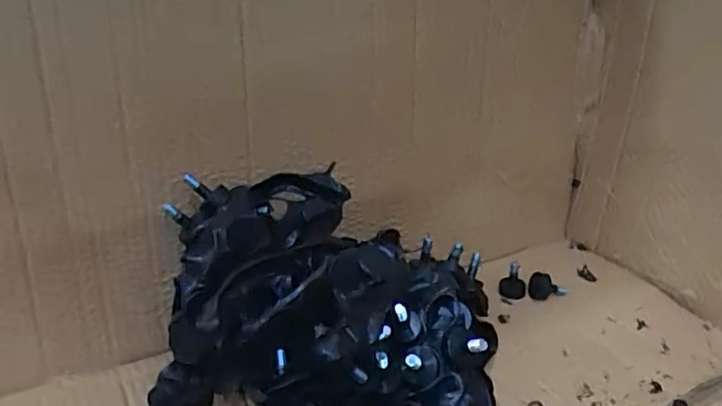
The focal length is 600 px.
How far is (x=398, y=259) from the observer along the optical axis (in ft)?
1.44

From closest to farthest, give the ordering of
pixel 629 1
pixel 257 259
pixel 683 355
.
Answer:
pixel 257 259 < pixel 683 355 < pixel 629 1

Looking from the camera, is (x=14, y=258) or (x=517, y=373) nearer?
(x=14, y=258)

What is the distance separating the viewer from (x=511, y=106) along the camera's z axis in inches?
24.75

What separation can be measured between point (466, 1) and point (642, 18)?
18.8 centimetres

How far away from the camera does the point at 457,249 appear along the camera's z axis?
508 mm

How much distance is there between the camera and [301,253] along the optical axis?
401 mm

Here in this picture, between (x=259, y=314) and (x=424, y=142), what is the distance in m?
0.28

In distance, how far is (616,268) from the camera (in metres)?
0.62

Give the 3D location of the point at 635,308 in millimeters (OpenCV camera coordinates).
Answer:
(251, 96, 547)

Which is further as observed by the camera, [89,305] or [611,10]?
[611,10]

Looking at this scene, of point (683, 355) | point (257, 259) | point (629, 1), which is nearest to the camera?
point (257, 259)

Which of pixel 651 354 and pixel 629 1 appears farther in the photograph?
pixel 629 1

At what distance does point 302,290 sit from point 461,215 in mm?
296

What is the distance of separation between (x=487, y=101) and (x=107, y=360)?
0.42 meters

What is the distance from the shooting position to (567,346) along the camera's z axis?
498mm

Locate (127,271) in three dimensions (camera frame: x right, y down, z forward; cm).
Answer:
(-17.5, 5.1, 45.5)

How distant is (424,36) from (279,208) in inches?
9.05

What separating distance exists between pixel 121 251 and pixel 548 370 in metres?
0.34

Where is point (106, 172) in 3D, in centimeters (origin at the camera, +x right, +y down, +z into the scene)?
(-17.5, -2.1, 41.4)

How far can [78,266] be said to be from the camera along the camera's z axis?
0.44 meters

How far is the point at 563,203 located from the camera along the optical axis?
0.67 metres

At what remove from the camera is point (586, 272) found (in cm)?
60.4
